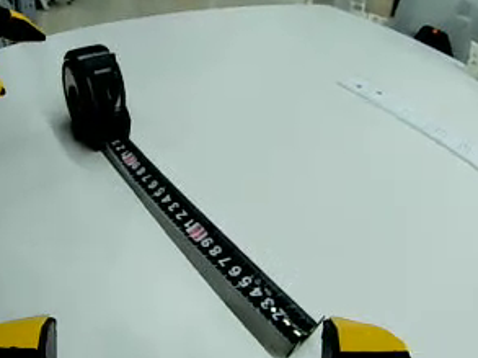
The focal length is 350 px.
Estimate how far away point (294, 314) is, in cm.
17.8
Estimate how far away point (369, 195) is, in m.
0.284
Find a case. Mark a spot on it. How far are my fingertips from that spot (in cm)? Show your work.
Where the fingertips would meet: pixel (201, 310), depth: about 12.5 cm
Case: pixel (97, 93), depth: about 29.5 cm
Forward = object depth - fingertip depth = 29.5 - 12.5 = 17.0 cm
Right of the fingertips: about -8.7 cm
Down from the fingertips: about -11.3 cm
Total distance = sqrt(forward^2 + right^2 + down^2) = sqrt(17.0^2 + (-8.7)^2 + (-11.3)^2) = 22.2 cm
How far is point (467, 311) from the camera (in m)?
0.179
